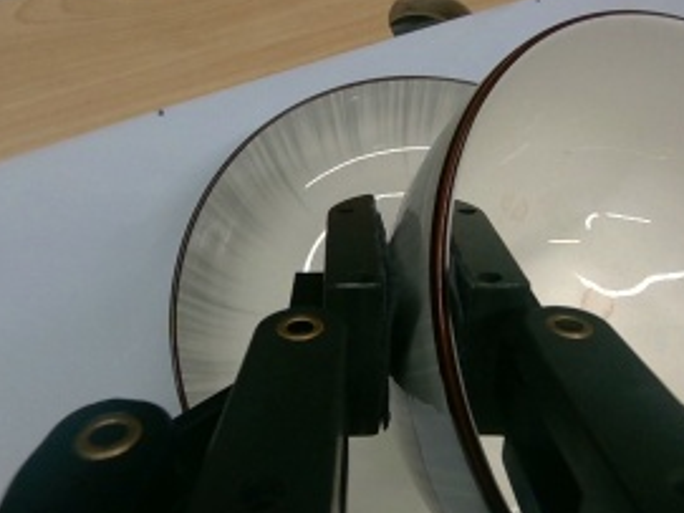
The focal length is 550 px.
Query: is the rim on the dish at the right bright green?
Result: No, its rim is dark brown.
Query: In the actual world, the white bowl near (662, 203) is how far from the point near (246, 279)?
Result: About 12.6 cm.
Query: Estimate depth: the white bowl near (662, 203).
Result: About 12.5 cm.
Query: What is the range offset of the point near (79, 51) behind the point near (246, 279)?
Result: About 6.6 cm.
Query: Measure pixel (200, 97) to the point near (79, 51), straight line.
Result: About 7.1 cm.
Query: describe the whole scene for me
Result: A black two-jaw gripper is closed around the edge of a glossy off-white bowl on the right. Behind it, another pale, dark-rimmed dish sits on a light bluish-white surface. Light wood grain shows at the top left, and part of a small brownish object is at the top edge.
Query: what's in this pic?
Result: A dark gripper holds the edge of a pale, brown-rimmed bowl, with another round, brown-rimmed dish on the surface behind it.
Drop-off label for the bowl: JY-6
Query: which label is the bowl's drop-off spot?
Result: JY-6
